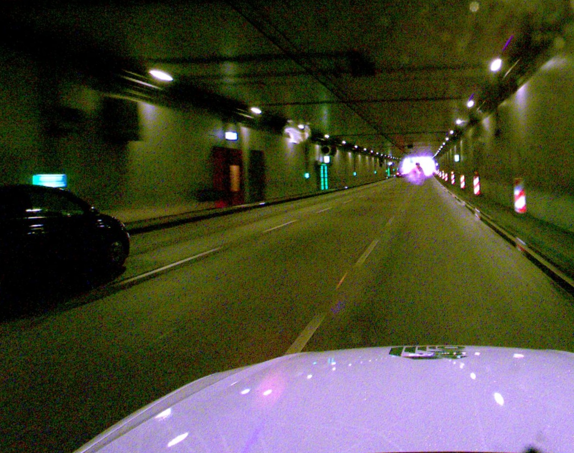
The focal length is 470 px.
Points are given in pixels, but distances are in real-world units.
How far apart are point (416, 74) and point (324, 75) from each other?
3.36 metres

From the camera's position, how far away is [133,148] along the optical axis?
656 inches

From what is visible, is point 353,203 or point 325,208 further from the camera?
point 353,203

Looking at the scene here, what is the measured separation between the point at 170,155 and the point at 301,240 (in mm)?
9148

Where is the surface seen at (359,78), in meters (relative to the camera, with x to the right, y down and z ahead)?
(2.66, -5.45, 17.02)

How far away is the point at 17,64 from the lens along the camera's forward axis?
1244cm

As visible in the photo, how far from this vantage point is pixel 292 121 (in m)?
31.6

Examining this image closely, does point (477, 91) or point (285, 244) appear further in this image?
point (477, 91)

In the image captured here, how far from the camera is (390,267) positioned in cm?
753

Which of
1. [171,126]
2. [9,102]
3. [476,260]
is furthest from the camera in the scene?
[171,126]

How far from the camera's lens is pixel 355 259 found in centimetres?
835

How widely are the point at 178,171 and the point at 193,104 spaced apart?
9.69 feet

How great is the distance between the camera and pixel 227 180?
73.3 feet

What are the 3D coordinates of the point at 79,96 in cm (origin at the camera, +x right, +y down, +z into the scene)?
(-533, -355, 1432)

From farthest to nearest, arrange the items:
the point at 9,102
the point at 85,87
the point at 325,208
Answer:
the point at 325,208 > the point at 85,87 > the point at 9,102

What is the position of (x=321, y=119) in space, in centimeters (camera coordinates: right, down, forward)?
(227, -683, 3020)

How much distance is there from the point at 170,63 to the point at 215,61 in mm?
1532

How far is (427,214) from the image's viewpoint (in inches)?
664

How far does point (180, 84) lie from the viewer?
62.6 ft

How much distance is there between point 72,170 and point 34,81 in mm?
2395

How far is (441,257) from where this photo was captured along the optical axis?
26.7 feet

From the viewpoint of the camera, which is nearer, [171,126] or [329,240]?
[329,240]

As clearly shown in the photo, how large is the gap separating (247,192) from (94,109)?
1153cm
